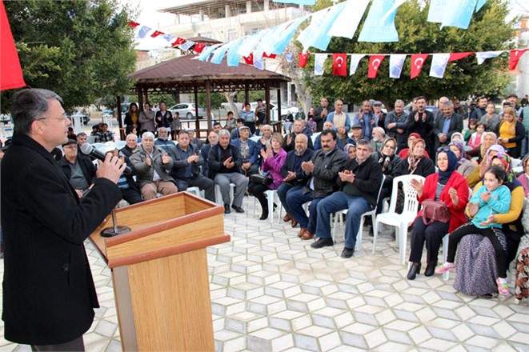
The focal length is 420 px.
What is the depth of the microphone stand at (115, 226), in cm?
244.1
